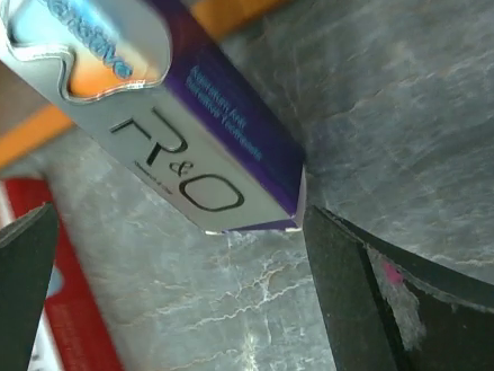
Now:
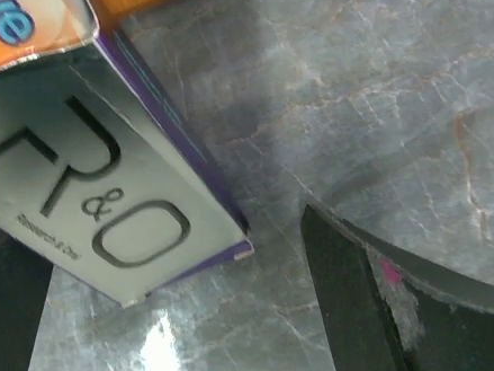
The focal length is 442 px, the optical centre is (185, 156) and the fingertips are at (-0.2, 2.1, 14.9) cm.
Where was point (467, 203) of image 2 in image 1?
out of view
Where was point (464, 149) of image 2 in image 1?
out of view
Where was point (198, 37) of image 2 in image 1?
[312, 29]
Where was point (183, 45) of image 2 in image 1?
[300, 37]
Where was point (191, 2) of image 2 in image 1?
out of view
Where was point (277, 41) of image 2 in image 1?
[377, 25]
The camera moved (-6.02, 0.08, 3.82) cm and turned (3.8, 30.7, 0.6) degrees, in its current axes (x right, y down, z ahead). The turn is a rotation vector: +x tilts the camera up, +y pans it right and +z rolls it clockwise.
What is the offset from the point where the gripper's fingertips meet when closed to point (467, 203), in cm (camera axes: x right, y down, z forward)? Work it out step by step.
Same point in image 1: out of view, so can't triangulate
Depth by eye ≈ 14.3 cm
Right of the camera = (x − centre x) × depth ÷ focal length = (467 − 185) × 14.3 ÷ 442 = 9.1 cm
Down from the camera = (y − centre y) × depth ÷ focal length = (203 − 156) × 14.3 ÷ 442 = 1.5 cm
Offset = (right, down, depth) − fingertips = (9.1, 1.5, 14.3) − (-0.2, 2.1, 14.9) = (9.3, -0.6, -0.6) cm
Between the fingers? no
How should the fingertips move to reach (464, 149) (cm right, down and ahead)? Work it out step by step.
Same point in image 1: out of view, so can't triangulate
Depth by eye ≈ 14.5 cm
Right of the camera ≈ 9.3 cm
Down from the camera ≈ -0.2 cm
Offset = (right, down, depth) − fingertips = (9.3, -0.2, 14.5) − (-0.2, 2.1, 14.9) = (9.5, -2.3, -0.4) cm
Between the fingers? no
